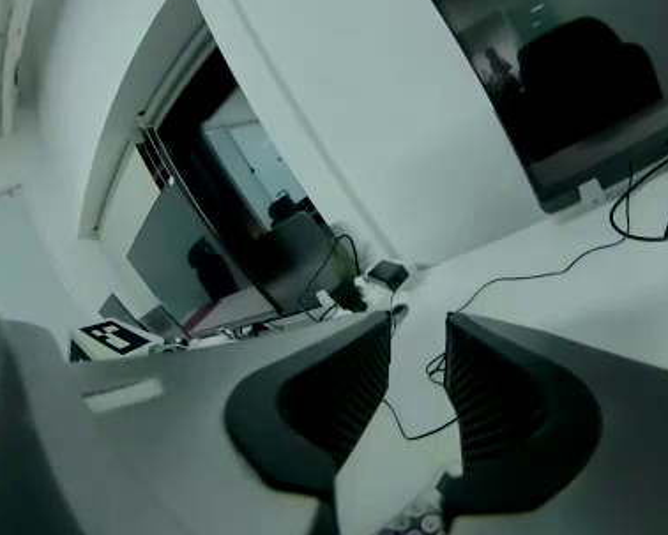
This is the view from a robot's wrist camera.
Prompt: Out of the surface at (x=545, y=251) and the surface at (x=347, y=376), which is closer in?
Response: The surface at (x=347, y=376).

Prompt: From the camera, how far is the surface at (x=442, y=331)? No need to be exact.
Response: Approx. 403 millimetres.

Prompt: Of the surface at (x=534, y=219) and the surface at (x=375, y=214), which one is farther from the camera?
Response: The surface at (x=375, y=214).

Prompt: Please report the distance between the lens and the surface at (x=377, y=246). No need to be exact.
Response: Approx. 666 millimetres.

